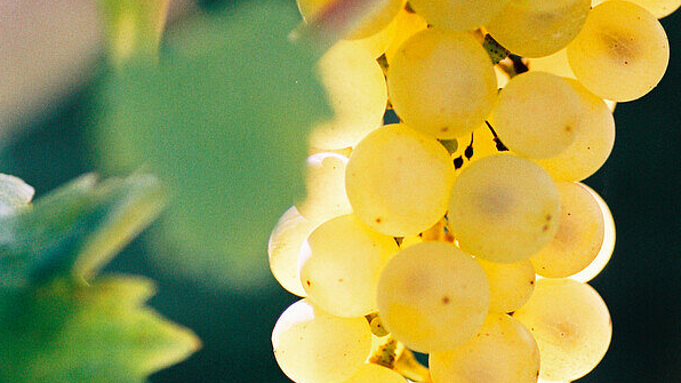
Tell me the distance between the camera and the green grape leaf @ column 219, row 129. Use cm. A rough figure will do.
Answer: Around 17cm.
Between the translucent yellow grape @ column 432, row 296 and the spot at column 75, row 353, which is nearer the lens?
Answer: The closer one is the spot at column 75, row 353.
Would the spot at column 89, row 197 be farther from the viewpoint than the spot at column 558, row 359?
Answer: No.
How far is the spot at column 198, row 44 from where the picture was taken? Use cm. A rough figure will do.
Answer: Looks like 17cm.
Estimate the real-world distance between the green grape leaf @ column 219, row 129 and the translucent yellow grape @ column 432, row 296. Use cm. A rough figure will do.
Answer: About 6cm, straight-line.
